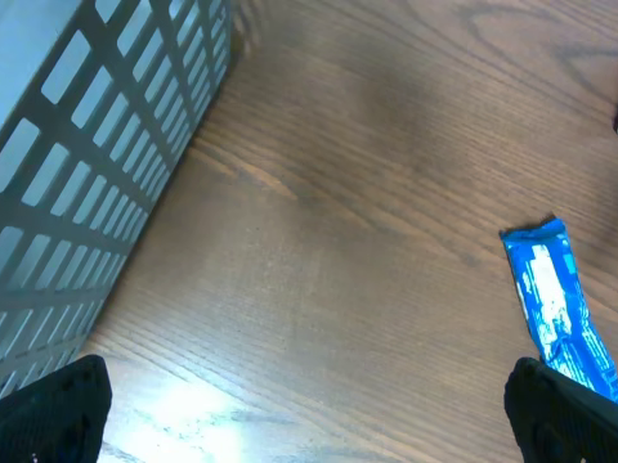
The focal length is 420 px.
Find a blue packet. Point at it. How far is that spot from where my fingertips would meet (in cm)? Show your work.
Where the fingertips would meet: at (301, 380), depth ≈ 9.5 cm
Blue packet: at (538, 246), depth ≈ 38.5 cm
Ahead = object depth - fingertip depth = 38.5 - 9.5 = 29.0 cm
Right of the fingertips ≈ 21.7 cm
Down from the fingertips ≈ -2.1 cm
Total distance = √(ahead² + right² + down²) = √(29.0² + 21.7² + (-2.1)²) = 36.3 cm
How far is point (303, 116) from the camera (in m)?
0.393
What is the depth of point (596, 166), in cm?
41.7
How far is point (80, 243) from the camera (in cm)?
24.5
